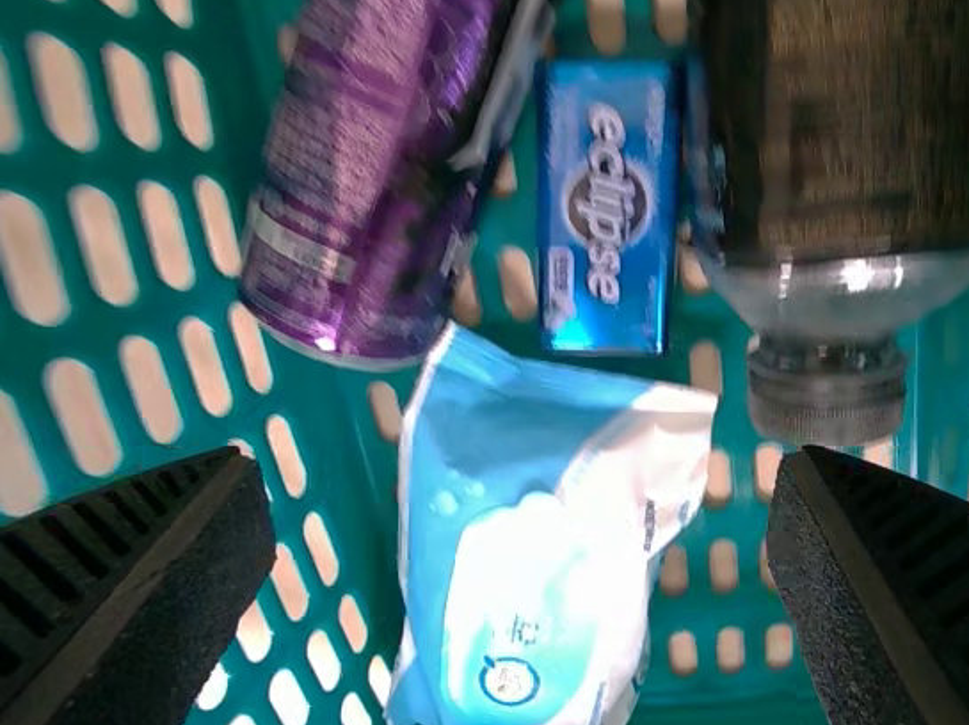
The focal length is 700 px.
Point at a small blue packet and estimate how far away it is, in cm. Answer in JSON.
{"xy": [608, 205], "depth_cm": 18.5}
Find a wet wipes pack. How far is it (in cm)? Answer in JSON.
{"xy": [525, 603], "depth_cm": 19.8}
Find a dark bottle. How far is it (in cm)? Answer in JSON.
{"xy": [829, 386], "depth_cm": 16.6}
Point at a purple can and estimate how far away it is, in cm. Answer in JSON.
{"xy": [374, 171], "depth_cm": 15.6}
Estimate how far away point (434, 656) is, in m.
0.209
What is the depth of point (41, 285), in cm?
13.9
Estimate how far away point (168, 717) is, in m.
0.087
